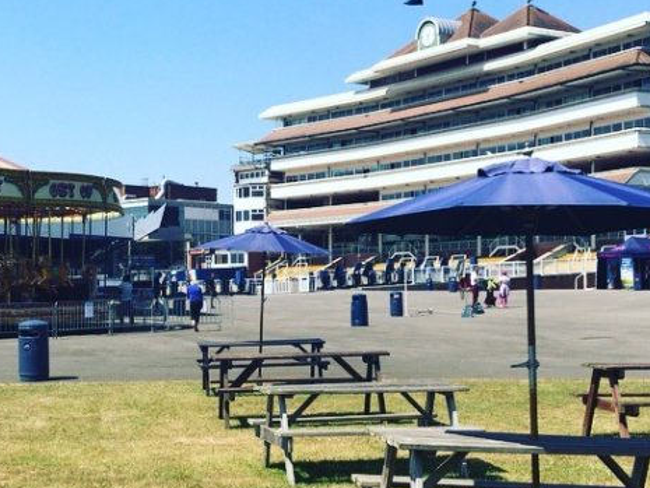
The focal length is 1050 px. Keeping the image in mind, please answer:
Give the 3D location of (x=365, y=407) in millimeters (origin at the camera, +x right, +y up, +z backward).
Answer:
(450, -1837, -11833)

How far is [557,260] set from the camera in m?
65.4

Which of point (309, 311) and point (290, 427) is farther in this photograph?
point (309, 311)

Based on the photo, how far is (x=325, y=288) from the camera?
7877 centimetres

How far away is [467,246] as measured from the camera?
80.8 metres

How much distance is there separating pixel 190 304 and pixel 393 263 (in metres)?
49.0

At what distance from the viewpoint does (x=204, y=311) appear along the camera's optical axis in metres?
44.9

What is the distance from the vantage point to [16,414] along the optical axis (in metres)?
13.0

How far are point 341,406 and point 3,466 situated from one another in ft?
17.3

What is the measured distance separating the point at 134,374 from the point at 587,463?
10.3 metres

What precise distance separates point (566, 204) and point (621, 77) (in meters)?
70.3

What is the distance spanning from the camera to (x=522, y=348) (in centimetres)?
2322

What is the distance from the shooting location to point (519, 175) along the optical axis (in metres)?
6.90

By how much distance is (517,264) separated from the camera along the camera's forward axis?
68.3 m

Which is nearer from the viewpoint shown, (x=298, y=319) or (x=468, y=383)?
(x=468, y=383)

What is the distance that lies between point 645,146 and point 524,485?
221 feet

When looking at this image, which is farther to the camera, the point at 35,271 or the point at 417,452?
the point at 35,271

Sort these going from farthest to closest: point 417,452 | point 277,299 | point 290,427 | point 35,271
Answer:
point 277,299
point 35,271
point 290,427
point 417,452

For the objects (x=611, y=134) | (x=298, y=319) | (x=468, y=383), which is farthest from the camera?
(x=611, y=134)

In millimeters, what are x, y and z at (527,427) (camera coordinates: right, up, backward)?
(2210, -2007, -11648)

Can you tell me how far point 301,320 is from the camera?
36.8 m

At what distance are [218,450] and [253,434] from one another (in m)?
1.13

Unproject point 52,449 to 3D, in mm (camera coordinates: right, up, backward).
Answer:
(-2743, -2068, -10415)
